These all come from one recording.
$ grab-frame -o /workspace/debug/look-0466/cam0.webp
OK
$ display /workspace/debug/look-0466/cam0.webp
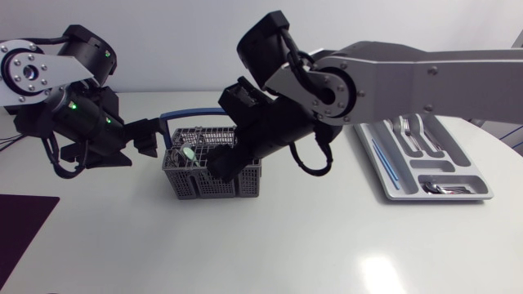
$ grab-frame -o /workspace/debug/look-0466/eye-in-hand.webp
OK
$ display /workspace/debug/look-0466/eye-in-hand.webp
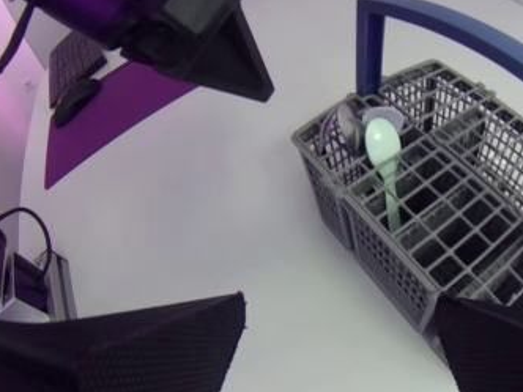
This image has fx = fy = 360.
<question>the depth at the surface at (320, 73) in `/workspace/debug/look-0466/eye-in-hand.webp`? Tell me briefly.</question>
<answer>48.3 cm or so.</answer>
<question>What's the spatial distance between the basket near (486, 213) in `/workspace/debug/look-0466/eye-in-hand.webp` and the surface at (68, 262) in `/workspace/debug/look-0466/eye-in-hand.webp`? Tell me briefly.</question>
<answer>Straight line: 47.4 cm.</answer>
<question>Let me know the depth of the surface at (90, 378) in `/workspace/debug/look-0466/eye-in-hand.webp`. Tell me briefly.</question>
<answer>About 4.8 cm.</answer>
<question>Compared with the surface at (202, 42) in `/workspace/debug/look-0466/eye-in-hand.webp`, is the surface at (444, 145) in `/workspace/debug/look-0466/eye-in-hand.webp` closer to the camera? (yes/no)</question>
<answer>no</answer>
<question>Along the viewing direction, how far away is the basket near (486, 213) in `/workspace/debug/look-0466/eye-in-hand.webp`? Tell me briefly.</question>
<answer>Depth: 18.3 cm.</answer>
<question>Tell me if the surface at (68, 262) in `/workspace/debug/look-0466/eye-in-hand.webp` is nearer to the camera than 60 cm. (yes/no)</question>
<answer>yes</answer>
